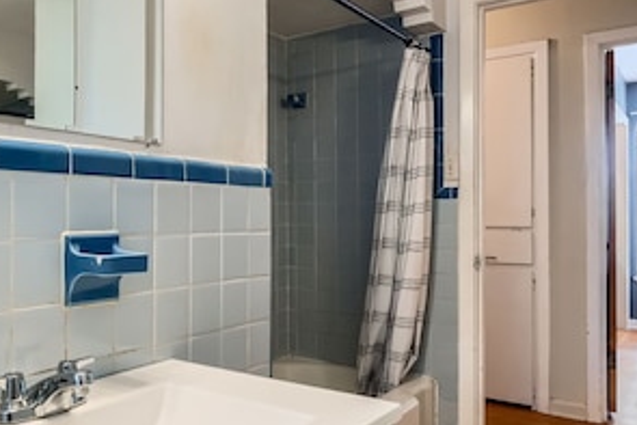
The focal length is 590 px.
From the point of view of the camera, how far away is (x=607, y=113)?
12.9 feet

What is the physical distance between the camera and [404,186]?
262cm

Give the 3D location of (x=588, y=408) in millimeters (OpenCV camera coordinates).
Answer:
(1357, 1044, 3544)

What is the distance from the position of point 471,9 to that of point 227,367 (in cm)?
199

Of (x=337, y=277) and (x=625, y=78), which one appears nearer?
(x=337, y=277)

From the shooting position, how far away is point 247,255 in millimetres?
1457

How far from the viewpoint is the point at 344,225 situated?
10.2ft

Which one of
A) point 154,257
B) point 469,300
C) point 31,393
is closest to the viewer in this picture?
point 31,393

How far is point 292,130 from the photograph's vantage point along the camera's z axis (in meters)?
3.28

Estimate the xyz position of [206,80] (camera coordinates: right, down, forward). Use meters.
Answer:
(-0.27, -0.31, 1.36)

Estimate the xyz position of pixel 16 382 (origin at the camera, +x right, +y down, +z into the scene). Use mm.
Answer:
(-451, 258, 799)

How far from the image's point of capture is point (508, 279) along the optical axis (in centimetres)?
371

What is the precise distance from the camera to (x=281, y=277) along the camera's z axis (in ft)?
10.6

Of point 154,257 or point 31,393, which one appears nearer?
point 31,393

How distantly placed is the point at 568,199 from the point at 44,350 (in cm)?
331

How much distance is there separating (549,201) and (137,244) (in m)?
3.02

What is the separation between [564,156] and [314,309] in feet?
5.49

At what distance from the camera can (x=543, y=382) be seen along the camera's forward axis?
3.62m

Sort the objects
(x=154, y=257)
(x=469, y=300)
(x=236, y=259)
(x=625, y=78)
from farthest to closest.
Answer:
(x=625, y=78) > (x=469, y=300) > (x=236, y=259) > (x=154, y=257)

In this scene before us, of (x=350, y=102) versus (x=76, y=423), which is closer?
(x=76, y=423)

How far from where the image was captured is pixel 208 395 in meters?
1.00

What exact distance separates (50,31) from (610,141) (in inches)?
152

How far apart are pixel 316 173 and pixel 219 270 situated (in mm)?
1892
